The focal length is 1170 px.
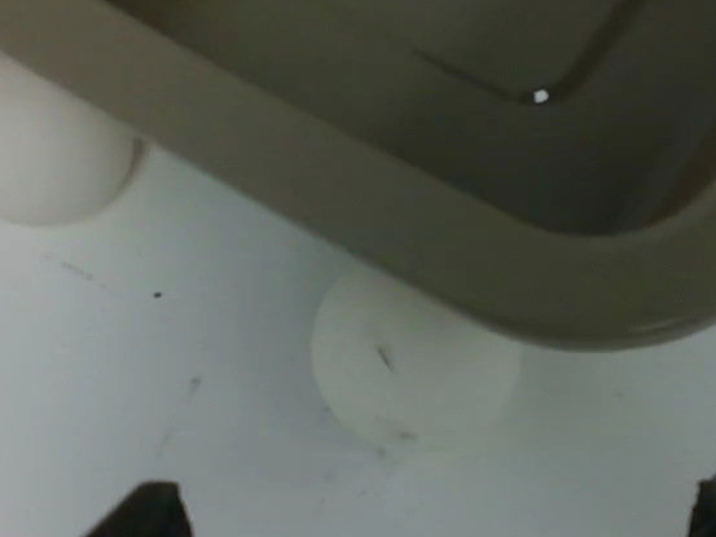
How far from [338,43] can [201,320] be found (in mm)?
76

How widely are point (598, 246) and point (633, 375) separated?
11.7 centimetres

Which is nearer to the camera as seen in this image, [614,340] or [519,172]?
[614,340]

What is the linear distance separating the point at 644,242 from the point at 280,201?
0.050 m

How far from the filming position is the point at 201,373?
28.7 centimetres

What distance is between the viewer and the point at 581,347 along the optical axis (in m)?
0.148

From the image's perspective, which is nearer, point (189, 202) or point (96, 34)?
point (96, 34)

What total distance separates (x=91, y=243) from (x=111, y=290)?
1.5 centimetres

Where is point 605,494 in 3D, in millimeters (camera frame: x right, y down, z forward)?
(53, 49, 251)

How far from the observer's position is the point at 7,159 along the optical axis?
0.805ft

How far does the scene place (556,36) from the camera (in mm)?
261

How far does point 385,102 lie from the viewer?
264mm

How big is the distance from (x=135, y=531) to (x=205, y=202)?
0.677 ft

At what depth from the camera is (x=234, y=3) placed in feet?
0.926

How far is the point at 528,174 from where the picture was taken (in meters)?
0.249

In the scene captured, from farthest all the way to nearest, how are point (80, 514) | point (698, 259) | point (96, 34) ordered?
1. point (80, 514)
2. point (96, 34)
3. point (698, 259)

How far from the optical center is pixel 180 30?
282 millimetres

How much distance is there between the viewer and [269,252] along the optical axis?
0.965ft

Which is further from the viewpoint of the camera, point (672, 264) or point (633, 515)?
point (633, 515)

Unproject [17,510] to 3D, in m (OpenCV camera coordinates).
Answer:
(-0.082, 0.058, 0.285)

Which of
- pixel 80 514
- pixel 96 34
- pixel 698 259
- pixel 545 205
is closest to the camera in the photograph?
pixel 698 259

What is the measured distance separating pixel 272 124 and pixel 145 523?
0.250 feet

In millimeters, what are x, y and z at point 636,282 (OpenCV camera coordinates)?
(35, 2, 146)
